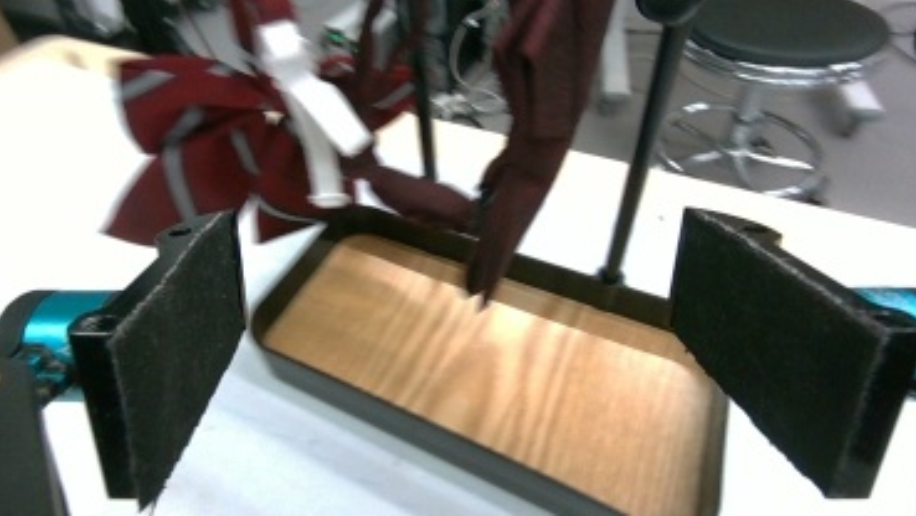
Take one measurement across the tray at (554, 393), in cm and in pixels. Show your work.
True span ≈ 20.2 cm
Edges: (298, 259), (717, 469)
Apparent span = √((717 - 298)² + (469 - 259)²) = 469 px
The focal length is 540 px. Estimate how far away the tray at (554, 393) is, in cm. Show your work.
Depth = focal length × true span / apparent span = 540 × 20.2 / 469 = 23.3 cm
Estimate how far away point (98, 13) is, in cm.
127.9
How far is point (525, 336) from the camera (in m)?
0.254
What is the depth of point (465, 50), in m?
1.569
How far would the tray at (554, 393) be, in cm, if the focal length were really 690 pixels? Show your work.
Depth = focal length × true span / apparent span = 690 × 20.2 / 469 = 29.7 cm
